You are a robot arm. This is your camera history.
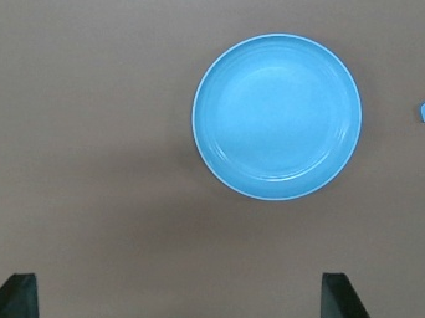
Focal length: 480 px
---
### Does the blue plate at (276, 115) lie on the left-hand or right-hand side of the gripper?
Right.

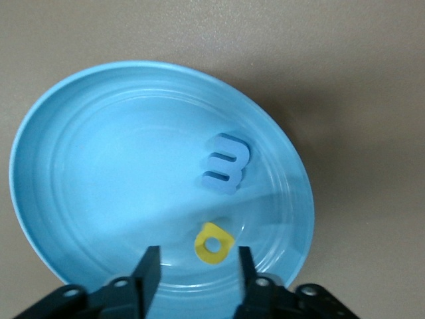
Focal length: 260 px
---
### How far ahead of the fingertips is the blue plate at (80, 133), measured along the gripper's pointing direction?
0.008 m.

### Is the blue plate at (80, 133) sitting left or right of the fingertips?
Left.

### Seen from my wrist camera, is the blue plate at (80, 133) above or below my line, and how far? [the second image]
Up 0.081 m.

